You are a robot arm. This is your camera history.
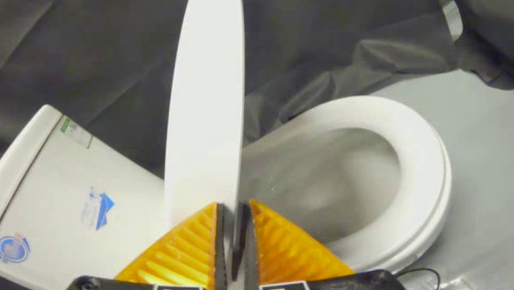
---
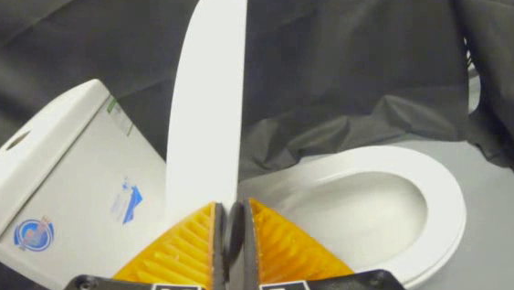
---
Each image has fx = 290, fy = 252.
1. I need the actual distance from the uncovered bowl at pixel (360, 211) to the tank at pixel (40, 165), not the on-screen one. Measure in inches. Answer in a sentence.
The Euclidean distance from the uncovered bowl at pixel (360, 211) to the tank at pixel (40, 165) measures 20 inches.
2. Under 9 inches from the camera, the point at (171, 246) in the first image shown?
yes
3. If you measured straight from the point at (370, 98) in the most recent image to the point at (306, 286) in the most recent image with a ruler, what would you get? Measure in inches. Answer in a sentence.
Measured in 3D, the distance from the point at (370, 98) in the most recent image to the point at (306, 286) in the most recent image is 43 inches.
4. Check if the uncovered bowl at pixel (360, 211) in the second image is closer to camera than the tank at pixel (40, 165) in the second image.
no
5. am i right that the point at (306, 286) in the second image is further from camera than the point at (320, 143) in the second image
no
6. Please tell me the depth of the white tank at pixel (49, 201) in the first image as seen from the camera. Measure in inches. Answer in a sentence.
The white tank at pixel (49, 201) in the first image is at a depth of 14 inches.
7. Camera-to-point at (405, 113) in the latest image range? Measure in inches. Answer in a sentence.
From where the picture was taken, the point at (405, 113) in the latest image is about 42 inches away.
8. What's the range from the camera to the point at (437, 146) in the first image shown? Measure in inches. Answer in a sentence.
The depth of the point at (437, 146) in the first image shown is 13 inches.
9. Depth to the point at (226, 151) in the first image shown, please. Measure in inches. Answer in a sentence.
Seen from the camera, the point at (226, 151) in the first image shown lies at a depth of 6 inches.
